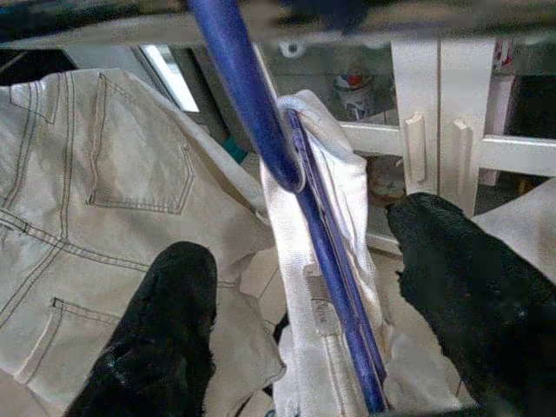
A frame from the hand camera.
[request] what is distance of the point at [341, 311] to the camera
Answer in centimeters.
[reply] roughly 17.7 cm
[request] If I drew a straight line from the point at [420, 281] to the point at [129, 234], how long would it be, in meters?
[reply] roughly 0.332 m
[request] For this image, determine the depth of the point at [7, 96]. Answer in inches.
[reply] roughly 11.4 in
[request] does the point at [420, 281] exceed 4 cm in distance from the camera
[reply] yes
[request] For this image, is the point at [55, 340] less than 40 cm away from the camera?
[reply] yes
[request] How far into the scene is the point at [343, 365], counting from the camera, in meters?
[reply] roughly 0.172 m
